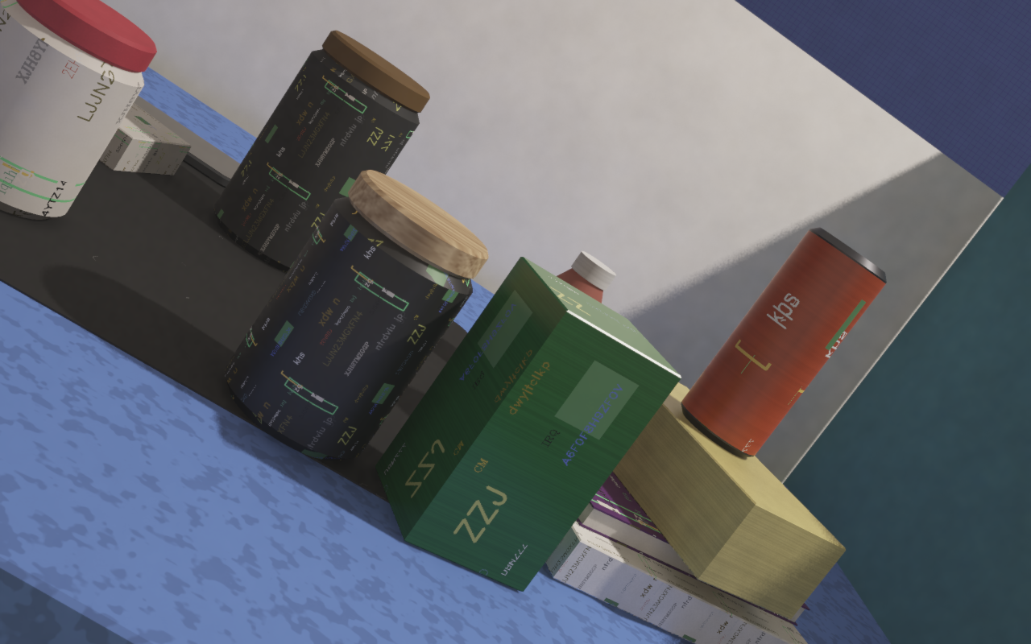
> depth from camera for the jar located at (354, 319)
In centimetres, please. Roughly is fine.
56 cm.
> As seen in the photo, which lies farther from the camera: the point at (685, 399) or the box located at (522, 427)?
The point at (685, 399).
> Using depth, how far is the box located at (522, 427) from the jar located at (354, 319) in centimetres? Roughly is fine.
9 cm.
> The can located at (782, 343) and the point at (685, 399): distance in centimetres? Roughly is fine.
7 cm.
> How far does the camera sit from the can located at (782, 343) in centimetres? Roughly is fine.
70 cm.
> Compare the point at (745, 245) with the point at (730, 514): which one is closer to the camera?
The point at (730, 514).
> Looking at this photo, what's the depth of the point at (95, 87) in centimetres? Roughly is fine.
60 cm.
